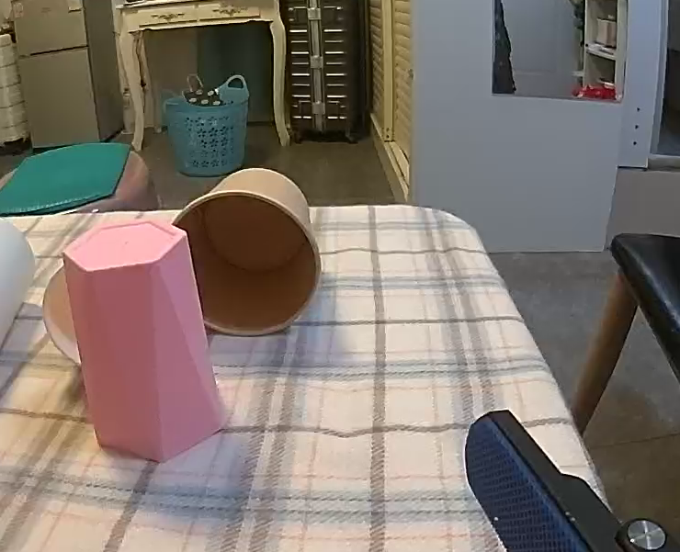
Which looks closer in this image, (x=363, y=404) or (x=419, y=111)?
(x=363, y=404)

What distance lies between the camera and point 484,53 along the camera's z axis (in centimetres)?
130.1

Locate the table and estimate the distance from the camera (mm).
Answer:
[326,547], 200 mm

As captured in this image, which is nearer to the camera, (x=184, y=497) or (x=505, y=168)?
(x=184, y=497)

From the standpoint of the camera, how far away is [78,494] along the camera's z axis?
0.697 feet

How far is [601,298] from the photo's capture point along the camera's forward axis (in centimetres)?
137.5

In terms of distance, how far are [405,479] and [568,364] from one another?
1.040 metres

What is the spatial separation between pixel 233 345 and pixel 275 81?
7.455 ft

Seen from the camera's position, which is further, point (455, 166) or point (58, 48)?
point (58, 48)

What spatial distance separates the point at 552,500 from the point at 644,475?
0.992 metres

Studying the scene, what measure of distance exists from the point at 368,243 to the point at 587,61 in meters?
1.226

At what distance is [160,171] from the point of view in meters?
2.220

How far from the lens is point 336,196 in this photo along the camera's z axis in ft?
6.496

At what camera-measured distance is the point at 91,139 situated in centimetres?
258.3

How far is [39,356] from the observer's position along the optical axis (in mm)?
297

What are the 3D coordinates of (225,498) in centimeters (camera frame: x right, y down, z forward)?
(-4.4, 9.3, 21.9)

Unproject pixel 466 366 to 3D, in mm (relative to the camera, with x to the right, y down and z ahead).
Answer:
(70, 49, 301)

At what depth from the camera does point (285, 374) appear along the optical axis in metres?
0.295
